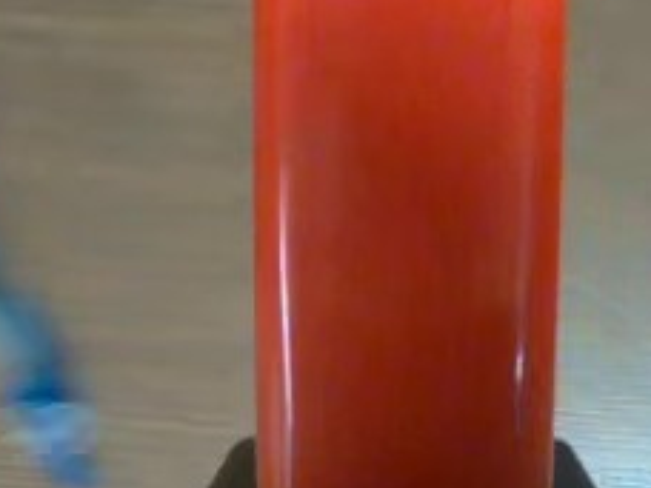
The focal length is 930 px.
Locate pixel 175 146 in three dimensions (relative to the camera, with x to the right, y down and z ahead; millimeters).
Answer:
(-41, -28, 262)

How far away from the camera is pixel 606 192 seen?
0.846 ft

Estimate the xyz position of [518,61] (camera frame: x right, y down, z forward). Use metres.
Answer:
(0.012, -0.012, 0.058)

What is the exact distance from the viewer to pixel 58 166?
265 millimetres

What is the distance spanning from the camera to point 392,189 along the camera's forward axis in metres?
0.060

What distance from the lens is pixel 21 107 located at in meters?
0.263

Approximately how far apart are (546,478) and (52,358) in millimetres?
224

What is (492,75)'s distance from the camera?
0.058 meters

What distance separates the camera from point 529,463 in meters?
0.065

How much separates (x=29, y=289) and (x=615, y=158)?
16.9cm

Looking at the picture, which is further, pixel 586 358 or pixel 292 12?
pixel 586 358

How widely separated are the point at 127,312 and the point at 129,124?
0.053 meters

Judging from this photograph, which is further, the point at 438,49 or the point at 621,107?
the point at 621,107

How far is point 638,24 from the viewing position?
0.251 meters

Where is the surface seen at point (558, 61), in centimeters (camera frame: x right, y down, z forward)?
(1.5, -1.2, 5.9)

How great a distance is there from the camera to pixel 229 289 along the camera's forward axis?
0.267m

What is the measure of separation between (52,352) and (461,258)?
228 millimetres

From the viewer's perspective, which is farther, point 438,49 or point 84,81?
point 84,81

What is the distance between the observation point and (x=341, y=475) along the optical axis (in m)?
0.065

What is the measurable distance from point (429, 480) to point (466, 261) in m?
0.016

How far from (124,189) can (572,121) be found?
127 millimetres
